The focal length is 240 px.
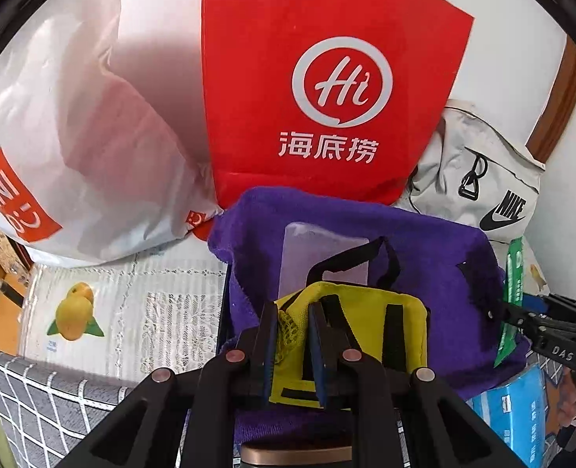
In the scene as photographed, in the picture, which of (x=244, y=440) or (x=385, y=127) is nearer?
(x=244, y=440)

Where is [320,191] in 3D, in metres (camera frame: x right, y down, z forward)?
(0.035, -0.046, 0.261)

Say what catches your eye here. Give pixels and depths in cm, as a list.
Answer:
- small yellow pouch [358, 329]: 12.7 cm

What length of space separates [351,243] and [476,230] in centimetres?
20.1

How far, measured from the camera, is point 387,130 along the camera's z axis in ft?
0.664

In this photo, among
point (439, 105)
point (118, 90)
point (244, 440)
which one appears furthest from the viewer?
point (439, 105)

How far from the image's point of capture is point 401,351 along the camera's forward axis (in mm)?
112

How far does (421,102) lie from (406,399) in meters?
0.231

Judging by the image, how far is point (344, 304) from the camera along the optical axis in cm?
13.3

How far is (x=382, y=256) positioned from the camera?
24.8 centimetres

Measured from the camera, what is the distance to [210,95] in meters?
0.167

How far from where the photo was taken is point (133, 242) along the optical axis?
18.9 centimetres

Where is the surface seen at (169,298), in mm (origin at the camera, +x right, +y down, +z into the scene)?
(-110, 58, 199)

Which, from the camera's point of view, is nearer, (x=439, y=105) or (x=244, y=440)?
(x=244, y=440)

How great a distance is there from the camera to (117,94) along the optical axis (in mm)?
117

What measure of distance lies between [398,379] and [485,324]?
0.845ft

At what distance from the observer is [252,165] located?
0.230 metres

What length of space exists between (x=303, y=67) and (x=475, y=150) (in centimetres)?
24.5
